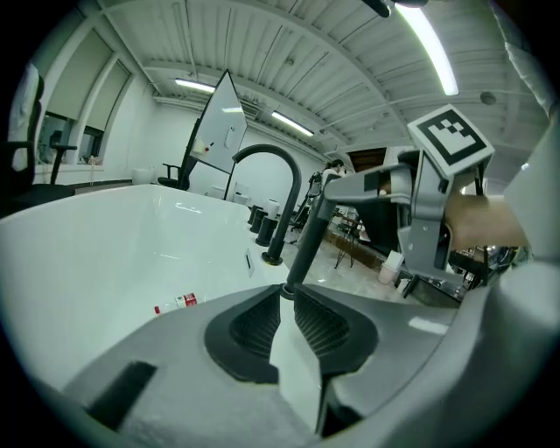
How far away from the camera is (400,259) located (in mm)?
1684

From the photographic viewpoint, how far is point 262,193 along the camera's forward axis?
13.570ft

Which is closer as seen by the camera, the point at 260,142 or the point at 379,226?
the point at 379,226

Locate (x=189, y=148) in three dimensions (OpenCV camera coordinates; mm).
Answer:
(-722, -570, 818)

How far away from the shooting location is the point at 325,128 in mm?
2698

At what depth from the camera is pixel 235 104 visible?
3.830ft

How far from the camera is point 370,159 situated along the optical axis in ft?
10.014

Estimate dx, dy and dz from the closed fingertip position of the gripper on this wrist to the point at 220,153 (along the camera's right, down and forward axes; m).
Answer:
(-0.737, -0.861, 1.263)

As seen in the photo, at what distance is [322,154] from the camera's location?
4198mm

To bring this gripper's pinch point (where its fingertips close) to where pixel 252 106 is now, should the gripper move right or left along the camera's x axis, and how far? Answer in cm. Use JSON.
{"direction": "left", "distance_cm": 74.3}

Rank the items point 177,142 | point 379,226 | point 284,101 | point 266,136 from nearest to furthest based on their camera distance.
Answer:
point 379,226 → point 284,101 → point 177,142 → point 266,136

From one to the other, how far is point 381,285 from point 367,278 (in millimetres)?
238

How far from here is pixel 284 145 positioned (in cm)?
389.1

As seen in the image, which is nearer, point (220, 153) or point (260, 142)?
point (220, 153)

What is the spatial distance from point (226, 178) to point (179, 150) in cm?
157.2

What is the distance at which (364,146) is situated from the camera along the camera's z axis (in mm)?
2704

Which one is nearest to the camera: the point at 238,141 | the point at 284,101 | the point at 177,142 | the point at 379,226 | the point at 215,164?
the point at 379,226

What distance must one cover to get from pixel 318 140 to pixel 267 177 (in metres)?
1.977

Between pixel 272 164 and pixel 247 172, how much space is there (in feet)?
2.783

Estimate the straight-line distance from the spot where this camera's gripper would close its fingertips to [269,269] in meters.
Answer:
0.178

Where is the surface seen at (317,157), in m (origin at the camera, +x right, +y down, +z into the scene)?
(1.186, -2.240, 4.212)

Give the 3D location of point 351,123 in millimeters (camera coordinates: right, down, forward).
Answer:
(1542, -2213, 2372)

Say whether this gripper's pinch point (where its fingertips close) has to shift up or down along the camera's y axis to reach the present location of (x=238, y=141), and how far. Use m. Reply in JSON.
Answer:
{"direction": "up", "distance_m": 1.258}

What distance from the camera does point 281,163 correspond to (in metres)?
4.056

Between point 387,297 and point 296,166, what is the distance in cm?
195.2

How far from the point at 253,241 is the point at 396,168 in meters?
0.373

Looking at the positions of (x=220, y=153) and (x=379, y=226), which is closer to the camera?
(x=379, y=226)
